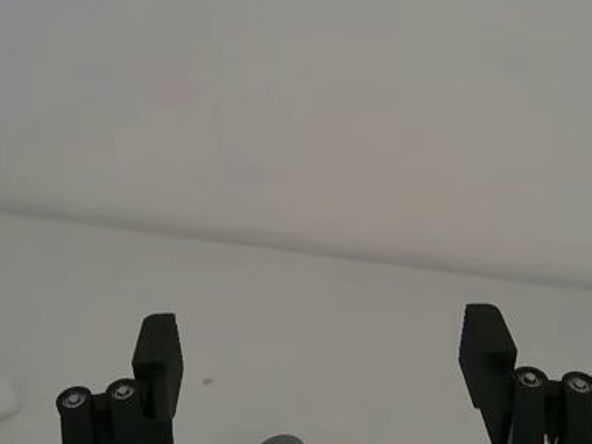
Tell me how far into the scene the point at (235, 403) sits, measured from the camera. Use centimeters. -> 34.7 centimeters
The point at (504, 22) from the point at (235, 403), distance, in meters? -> 0.272 meters
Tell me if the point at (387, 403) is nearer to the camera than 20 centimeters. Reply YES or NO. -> NO
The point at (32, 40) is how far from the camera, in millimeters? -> 459 millimeters
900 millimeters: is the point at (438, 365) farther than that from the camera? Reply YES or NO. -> NO
